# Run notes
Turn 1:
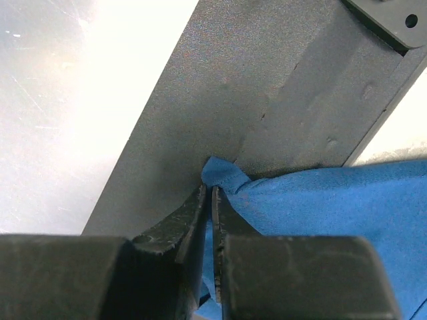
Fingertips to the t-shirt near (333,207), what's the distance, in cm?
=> 7.3 cm
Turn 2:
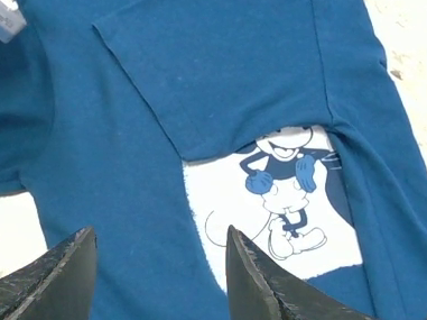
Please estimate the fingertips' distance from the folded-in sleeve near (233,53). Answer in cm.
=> 28.1 cm
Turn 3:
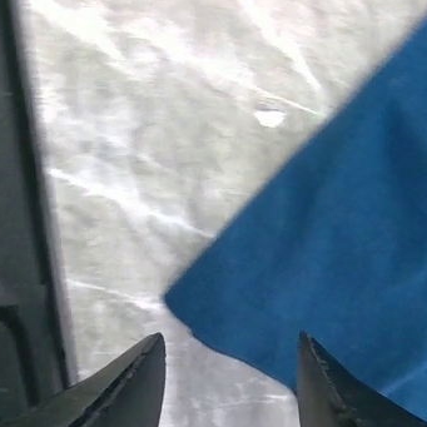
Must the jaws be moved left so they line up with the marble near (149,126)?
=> yes
